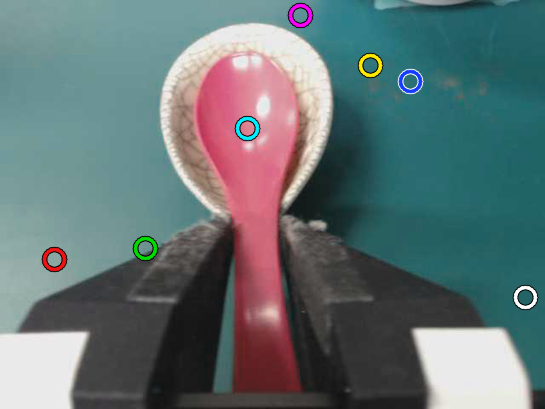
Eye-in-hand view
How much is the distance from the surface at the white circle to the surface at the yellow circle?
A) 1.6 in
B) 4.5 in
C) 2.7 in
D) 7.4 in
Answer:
B
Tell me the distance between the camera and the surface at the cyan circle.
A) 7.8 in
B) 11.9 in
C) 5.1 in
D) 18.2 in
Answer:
A
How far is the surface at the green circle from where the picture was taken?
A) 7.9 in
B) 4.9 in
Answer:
A
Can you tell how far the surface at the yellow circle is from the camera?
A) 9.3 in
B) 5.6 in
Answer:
A
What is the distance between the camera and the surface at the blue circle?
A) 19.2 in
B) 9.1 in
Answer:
B
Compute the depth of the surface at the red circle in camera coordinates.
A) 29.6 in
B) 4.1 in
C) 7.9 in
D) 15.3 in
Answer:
C
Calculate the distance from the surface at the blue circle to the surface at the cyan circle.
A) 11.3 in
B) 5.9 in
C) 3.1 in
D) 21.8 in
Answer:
C
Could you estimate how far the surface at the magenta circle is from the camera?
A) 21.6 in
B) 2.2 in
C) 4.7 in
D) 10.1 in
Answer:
D
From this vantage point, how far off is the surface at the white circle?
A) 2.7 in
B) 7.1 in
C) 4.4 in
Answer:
B
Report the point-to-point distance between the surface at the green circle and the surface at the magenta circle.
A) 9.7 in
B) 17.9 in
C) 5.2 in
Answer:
C
